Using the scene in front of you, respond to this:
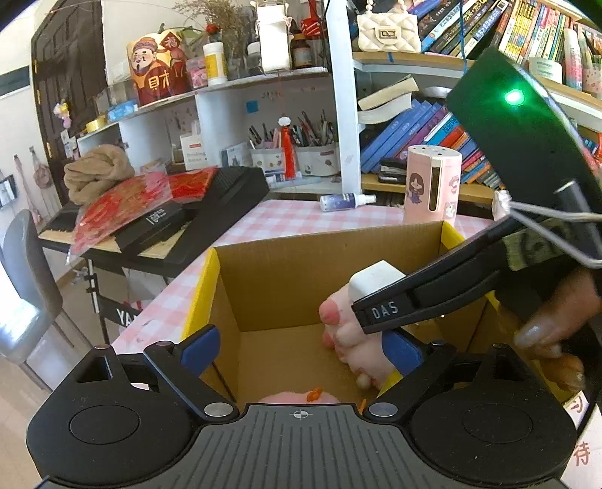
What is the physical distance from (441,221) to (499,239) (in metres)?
0.180

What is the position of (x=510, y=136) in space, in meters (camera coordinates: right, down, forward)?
(0.073, -0.043, 0.072)

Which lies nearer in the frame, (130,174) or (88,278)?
(130,174)

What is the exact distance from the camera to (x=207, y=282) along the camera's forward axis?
0.718 ft

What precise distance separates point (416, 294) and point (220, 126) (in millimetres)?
795

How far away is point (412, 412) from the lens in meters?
0.060

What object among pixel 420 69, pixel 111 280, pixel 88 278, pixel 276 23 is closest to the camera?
pixel 276 23

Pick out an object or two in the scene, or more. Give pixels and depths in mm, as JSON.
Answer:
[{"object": "charger", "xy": [373, 280], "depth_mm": 208}, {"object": "pink plush toy", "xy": [350, 339], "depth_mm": 224}, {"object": "black keyboard", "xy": [211, 211], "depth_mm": 548}, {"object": "open cardboard box", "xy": [301, 275], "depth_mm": 276}]

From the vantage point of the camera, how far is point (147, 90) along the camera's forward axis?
0.623m

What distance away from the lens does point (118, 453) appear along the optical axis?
0.124ft

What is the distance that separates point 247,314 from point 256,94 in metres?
0.796

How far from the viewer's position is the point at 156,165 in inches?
30.50

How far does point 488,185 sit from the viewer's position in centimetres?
54.3

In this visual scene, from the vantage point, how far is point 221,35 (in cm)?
63.6

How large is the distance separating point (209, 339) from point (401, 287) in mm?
94

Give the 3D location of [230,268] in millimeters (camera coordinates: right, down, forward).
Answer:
(-70, 9, 265)

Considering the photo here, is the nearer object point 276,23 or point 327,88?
point 276,23

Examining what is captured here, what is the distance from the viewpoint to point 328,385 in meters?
0.248
